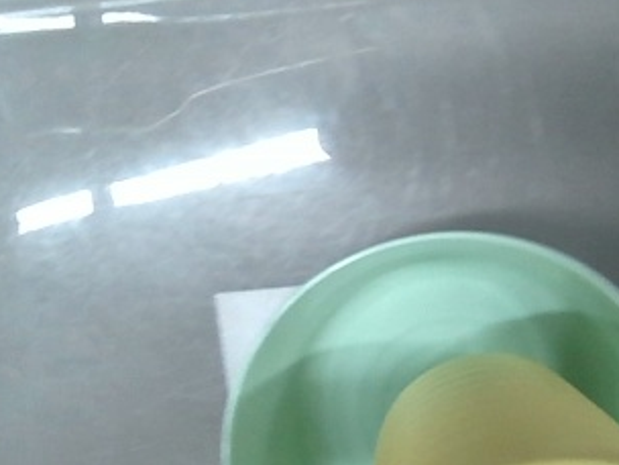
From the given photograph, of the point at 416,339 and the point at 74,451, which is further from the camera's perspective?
the point at 74,451

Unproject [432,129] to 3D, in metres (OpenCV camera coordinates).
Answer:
(0.036, -0.030, 0.233)

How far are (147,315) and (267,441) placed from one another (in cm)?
5.8

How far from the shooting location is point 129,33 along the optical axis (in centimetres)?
24.5

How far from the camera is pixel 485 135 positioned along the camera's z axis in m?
0.231

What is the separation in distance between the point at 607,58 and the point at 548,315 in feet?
0.248

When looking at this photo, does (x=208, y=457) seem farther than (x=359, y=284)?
Yes

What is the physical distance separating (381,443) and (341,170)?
3.39 inches

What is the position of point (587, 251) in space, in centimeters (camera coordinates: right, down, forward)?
(8.3, 0.6, 22.9)

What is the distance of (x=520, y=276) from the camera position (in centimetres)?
22.6

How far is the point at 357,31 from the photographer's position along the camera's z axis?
9.20 inches

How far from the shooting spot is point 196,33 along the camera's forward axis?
242 mm

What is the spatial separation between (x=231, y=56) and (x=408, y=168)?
0.061m

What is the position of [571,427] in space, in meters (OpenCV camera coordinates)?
(0.049, 0.037, 0.142)

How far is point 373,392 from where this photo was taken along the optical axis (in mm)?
241

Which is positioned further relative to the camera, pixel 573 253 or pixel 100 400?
pixel 100 400

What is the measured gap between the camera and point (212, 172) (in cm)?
24.6

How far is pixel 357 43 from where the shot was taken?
0.234m

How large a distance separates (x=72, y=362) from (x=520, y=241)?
0.482 feet

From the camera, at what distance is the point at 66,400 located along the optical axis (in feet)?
0.863

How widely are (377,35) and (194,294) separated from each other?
9.6 cm
